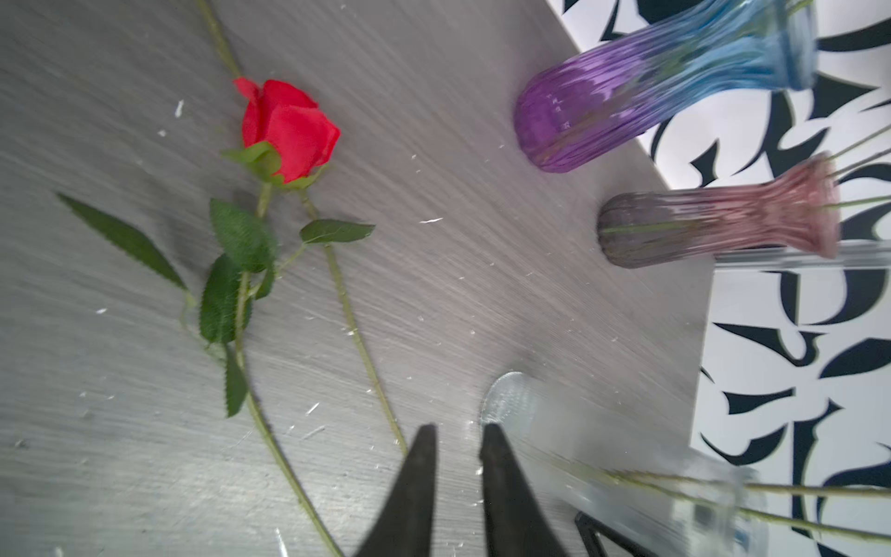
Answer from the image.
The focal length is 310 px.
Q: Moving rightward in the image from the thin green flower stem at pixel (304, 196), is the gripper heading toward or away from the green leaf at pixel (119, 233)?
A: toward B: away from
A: B
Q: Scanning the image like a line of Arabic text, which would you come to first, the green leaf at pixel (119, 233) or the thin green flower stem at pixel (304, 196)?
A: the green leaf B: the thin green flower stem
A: B
